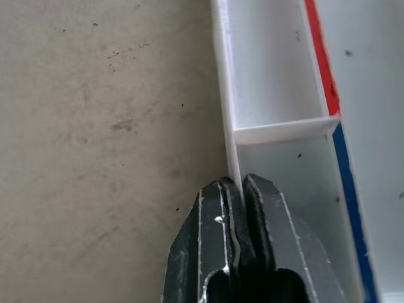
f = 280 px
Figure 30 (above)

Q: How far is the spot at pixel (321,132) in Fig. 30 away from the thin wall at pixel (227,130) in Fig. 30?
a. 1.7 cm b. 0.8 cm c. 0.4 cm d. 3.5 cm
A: d.
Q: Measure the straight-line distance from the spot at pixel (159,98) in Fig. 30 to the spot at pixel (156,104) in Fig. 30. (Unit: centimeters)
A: 0.3 cm
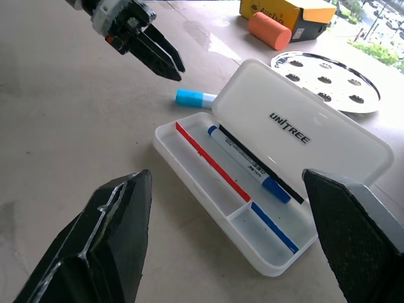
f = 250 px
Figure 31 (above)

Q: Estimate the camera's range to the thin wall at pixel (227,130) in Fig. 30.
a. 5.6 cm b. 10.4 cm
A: b.
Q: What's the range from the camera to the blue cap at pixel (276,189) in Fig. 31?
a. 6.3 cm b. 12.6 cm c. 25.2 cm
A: c.
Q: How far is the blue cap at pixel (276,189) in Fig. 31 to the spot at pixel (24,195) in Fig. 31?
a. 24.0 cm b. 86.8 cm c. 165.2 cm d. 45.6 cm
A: a.
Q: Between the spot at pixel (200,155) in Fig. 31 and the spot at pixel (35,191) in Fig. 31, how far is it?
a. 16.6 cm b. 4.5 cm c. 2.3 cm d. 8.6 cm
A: a.
